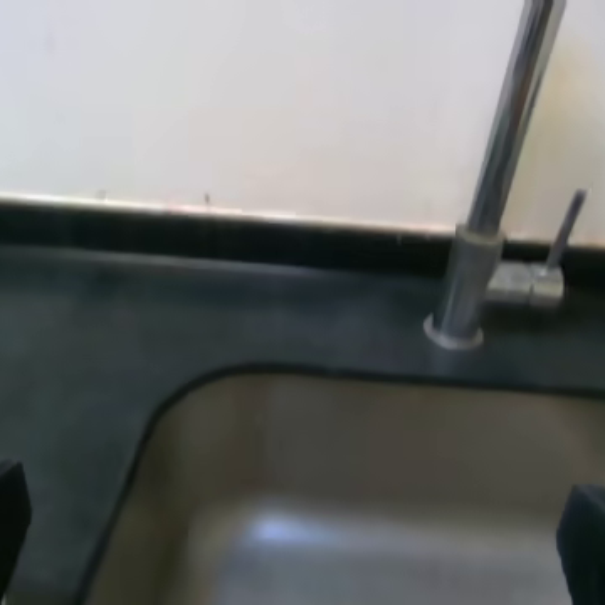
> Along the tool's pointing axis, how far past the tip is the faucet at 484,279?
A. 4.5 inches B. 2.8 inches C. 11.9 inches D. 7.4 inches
C
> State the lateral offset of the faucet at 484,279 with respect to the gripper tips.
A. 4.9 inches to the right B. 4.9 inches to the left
A
